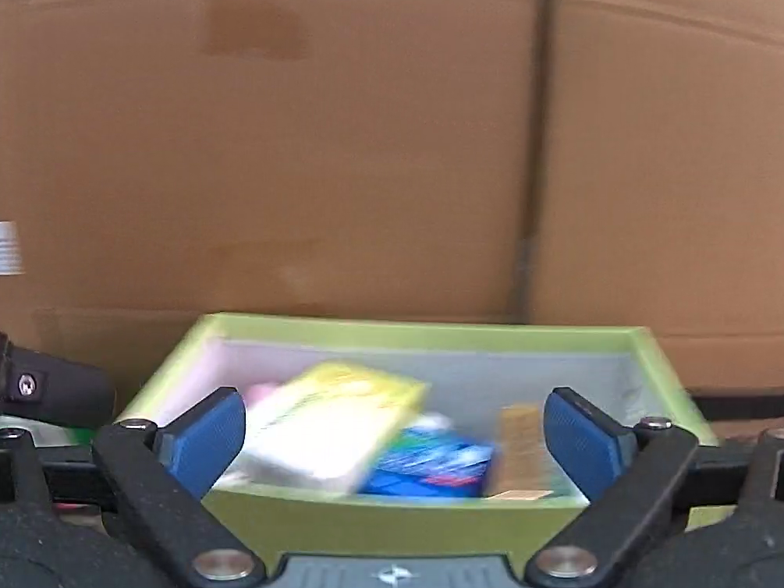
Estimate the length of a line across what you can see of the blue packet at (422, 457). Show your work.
Real size ~ 5.6 cm
Edges: (381, 454), (490, 463)
Size in the image = sqrt((490 - 381)**2 + (463 - 454)**2) = 109 px
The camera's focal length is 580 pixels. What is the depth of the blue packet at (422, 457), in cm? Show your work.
Distance from the camera = focal length * real size / size in the image = 580 * 5.6 / 109 = 29.8 cm
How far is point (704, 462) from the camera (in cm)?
7.8
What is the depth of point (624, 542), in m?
0.058
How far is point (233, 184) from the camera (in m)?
0.349
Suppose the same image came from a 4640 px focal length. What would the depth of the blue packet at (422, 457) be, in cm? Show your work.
Distance from the camera = focal length * real size / size in the image = 4640 * 5.6 / 109 = 238.4 cm
